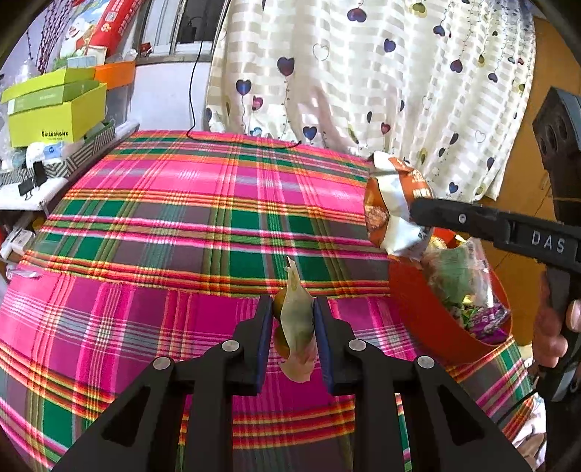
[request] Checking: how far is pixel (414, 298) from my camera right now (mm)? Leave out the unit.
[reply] 211
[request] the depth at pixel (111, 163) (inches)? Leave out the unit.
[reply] 12.8
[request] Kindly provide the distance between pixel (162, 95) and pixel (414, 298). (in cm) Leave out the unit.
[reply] 82.4
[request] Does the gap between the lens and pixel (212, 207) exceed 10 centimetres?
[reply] Yes.
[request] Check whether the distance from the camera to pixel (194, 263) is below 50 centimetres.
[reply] Yes.
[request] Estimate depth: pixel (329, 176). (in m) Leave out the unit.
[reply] 0.471
